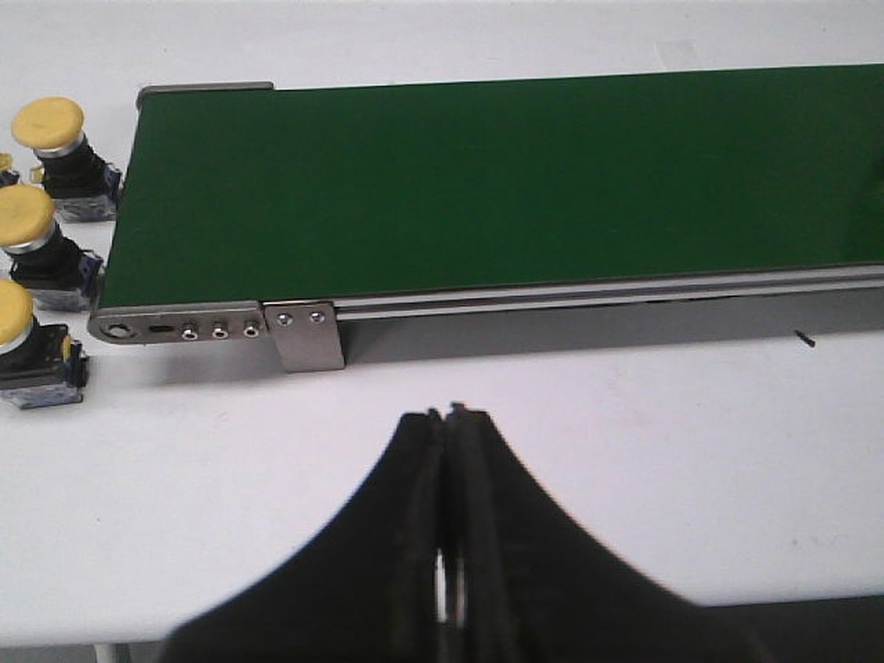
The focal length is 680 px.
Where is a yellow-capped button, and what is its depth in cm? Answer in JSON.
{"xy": [47, 123], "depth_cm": 37.7}
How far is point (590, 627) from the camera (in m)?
0.061
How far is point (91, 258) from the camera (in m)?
0.394
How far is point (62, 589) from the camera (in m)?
0.320
